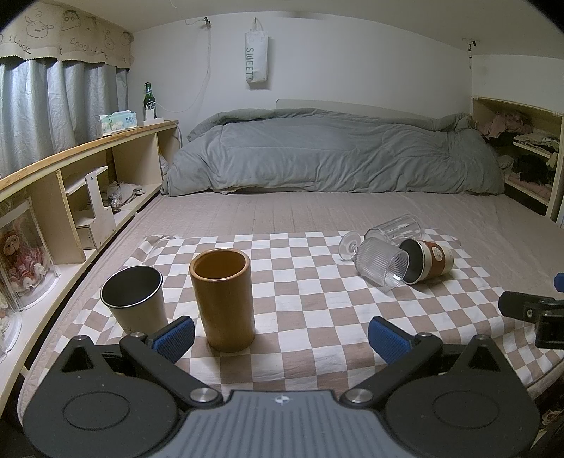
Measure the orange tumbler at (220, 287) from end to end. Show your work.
Real size ≈ 13.3 cm
Edge pixels: (217, 248), (227, 352)
Size in the image = √((227 - 217)² + (352 - 248)²) = 104 px
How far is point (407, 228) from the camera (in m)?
0.487
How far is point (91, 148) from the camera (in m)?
0.523
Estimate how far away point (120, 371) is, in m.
0.083
